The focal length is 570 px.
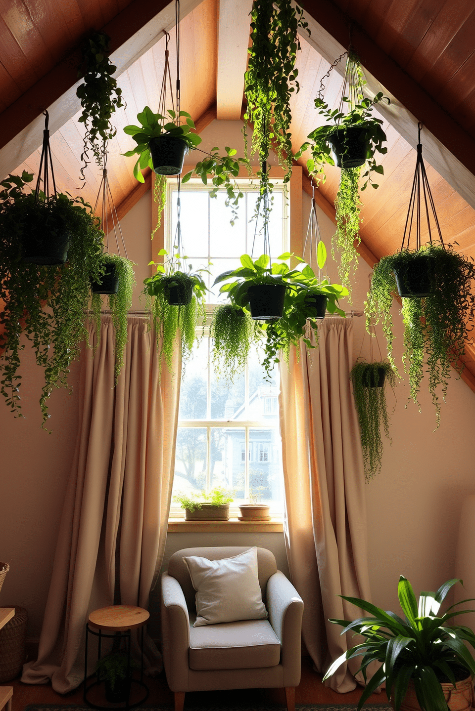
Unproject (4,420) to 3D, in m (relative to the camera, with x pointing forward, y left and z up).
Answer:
(4.08, 1.67, -0.47)

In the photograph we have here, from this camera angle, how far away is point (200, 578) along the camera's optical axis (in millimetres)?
3643

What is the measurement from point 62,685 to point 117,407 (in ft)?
5.74

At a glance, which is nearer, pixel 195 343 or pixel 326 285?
pixel 326 285

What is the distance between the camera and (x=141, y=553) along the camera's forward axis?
3.85 m

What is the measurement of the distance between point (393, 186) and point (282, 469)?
203 centimetres

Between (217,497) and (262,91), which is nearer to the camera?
(262,91)

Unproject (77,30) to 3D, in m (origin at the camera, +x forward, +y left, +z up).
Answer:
(2.22, 0.62, 1.26)

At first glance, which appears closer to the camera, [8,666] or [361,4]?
[361,4]

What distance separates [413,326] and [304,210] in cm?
197

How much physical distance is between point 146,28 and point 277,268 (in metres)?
1.15

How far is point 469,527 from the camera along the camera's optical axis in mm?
3778

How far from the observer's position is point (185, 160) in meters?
4.34

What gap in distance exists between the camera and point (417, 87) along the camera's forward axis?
2.39 metres

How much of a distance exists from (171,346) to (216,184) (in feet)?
3.43

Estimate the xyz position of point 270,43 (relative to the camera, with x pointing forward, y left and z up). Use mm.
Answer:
(2041, -117, 1114)

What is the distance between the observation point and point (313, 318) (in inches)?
123

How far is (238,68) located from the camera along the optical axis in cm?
369

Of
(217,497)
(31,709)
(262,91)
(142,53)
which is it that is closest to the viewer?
(262,91)

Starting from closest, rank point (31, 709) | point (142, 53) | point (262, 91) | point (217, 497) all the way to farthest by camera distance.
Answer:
point (262, 91), point (142, 53), point (31, 709), point (217, 497)

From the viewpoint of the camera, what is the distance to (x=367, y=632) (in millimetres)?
2647

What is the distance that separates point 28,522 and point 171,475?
1080mm

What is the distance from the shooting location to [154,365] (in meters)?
4.03
